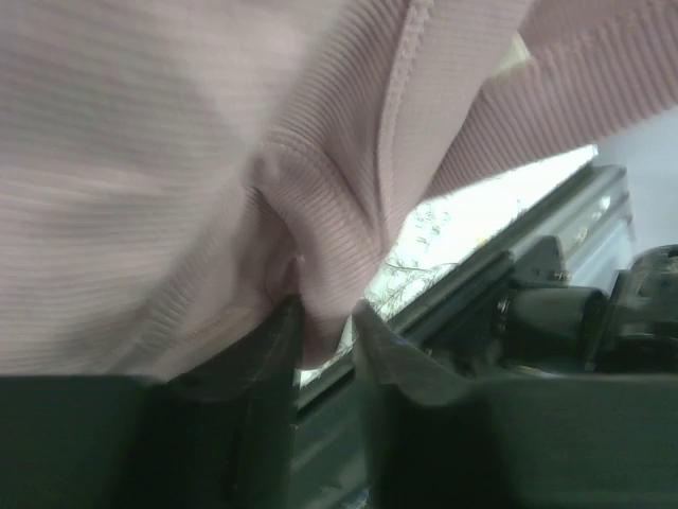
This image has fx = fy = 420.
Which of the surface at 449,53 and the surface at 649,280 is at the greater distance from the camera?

The surface at 649,280.

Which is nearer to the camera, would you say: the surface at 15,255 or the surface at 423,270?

The surface at 15,255.

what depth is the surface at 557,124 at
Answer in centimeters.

9.9 centimeters.

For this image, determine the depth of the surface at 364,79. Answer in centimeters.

9.0 centimeters.

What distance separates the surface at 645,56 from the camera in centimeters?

8.4 centimeters.

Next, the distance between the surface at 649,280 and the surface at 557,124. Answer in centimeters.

18.3 centimeters.

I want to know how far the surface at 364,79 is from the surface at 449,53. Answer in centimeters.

1.9 centimeters.

